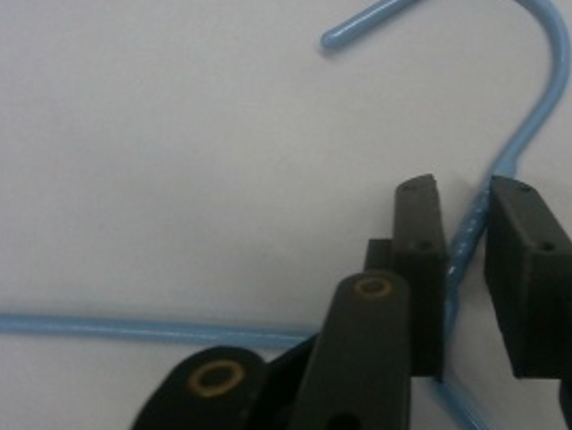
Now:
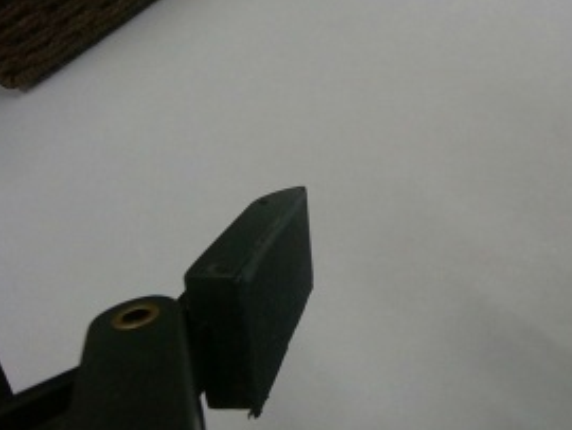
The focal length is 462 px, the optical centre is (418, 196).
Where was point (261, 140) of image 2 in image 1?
[187, 238]
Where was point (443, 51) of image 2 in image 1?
[545, 60]
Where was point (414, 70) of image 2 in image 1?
[490, 100]
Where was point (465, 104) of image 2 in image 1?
out of view
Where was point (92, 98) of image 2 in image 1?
out of view
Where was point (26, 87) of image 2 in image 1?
out of view
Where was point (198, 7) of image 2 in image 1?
out of view
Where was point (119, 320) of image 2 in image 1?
on the gripper
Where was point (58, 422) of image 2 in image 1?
on the gripper
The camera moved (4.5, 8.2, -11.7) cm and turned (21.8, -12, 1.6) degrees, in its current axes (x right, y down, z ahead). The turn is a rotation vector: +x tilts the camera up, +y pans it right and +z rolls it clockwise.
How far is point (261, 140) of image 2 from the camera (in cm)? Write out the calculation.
Match in image 1: (187, 238)
Lens distortion: small
With the camera's turn undone = (187, 238) rotated by (-21.8, 12, -1.6) degrees = (284, 426)
Disparity in y = 426 − 140 = 286 px
Pixels from centre = 426 − 196 = 230 px
Depth = (focal length × move down − pixels from centre × move ahead) / disparity = (462 × 8.2 − 230 × (-11.7)) / 286 = (3788.4 − (-2691)) / 286 = 6479.4 / 286 = 22.7 cm
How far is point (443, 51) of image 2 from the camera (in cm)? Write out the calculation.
Match in image 1: (545, 60)
Lens distortion: small
With the camera's turn undone = (545, 60) rotated by (-21.8, 12, -1.6) degrees = (649, 232)
Disparity in x = 649 − 443 = 206 px
Pixels from centre = 649 − 418 = 231 px
Depth = (focal length × move right − pixels from centre × move ahead) / disparity = (462 × 4.5 − 231 × (-11.7)) / 206 = (2079 − (-2702.7)) / 206 = 4781.7 / 206 = 23.2 cm
